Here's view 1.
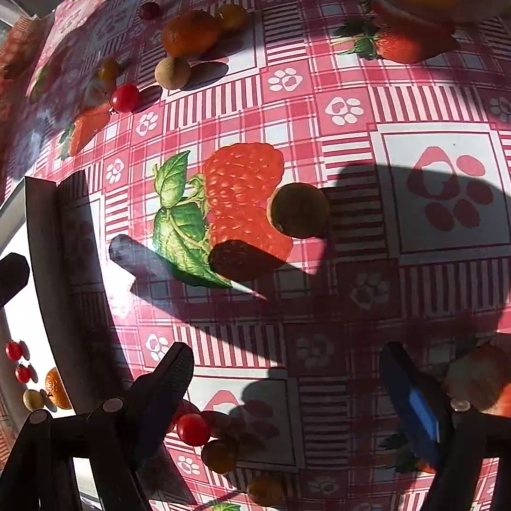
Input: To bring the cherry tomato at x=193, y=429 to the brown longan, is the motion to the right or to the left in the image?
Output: right
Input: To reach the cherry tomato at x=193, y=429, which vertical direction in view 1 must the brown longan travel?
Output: down
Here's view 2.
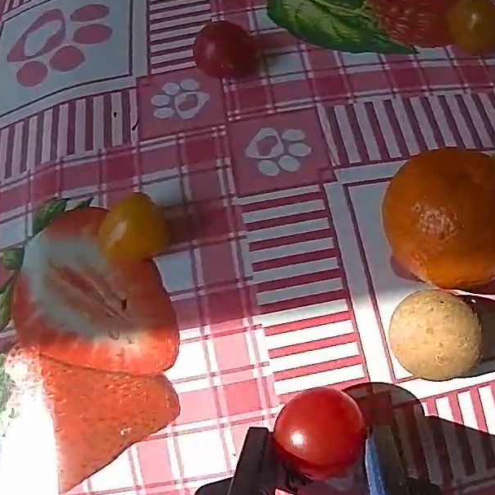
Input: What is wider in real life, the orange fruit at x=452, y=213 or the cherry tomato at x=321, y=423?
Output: orange fruit
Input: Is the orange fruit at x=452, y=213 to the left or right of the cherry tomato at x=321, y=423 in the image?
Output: right
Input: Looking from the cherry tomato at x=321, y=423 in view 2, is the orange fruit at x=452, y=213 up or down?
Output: up
